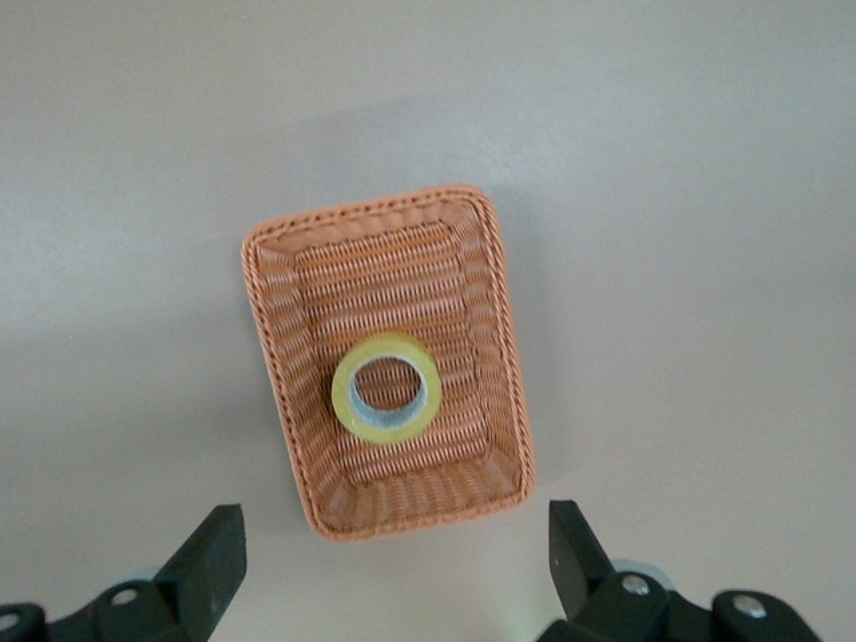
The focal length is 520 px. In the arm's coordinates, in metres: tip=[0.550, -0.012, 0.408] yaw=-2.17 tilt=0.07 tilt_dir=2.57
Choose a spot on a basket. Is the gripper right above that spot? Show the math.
Basket: at (411, 264)
Spot straight below the gripper: (416, 309)
Error right in the image ≈ -0.005 m
Error up in the image ≈ 0.048 m
Image right, in the arm's axes = (cos(yaw), sin(yaw)) = (cos(-2.17), sin(-2.17)) = (-0.564, -0.826)
Image up, in the arm's axes = (-sin(yaw), cos(yaw)) = (0.826, -0.564)
Move = error right · image right + error up · image up = -0.005 · (-0.564, -0.826) + 0.048 · (0.826, -0.564) = (0.042, -0.023) m
New position = tip + move = (0.550, -0.012) + (0.042, -0.023) = (0.592, -0.035) m
Length of the move = √(0.042² + (-0.023)²) = 0.048 m
Lined up (within 0.02 m)? 0.048 ≥ 0.02, so no
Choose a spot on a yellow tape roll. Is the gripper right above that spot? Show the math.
Yellow tape roll: at (372, 424)
Spot straight below the gripper: (416, 309)
Error right in the image ≈ -0.047 m
Error up in the image ≈ -0.113 m
Image right, in the arm's axes = (cos(yaw), sin(yaw)) = (cos(-2.17), sin(-2.17)) = (-0.564, -0.826)
Image up, in the arm's axes = (-sin(yaw), cos(yaw)) = (0.826, -0.564)
Move = error right · image right + error up · image up = -0.047 · (-0.564, -0.826) + (-0.113) · (0.826, -0.564) = (-0.067, 0.103) m
New position = tip + move = (0.550, -0.012) + (-0.067, 0.103) = (0.483, 0.091) m
Length of the move = √((-0.067)² + 0.103²) = 0.123 m
Lined up (within 0.02 m)? 0.123 ≥ 0.02, so no
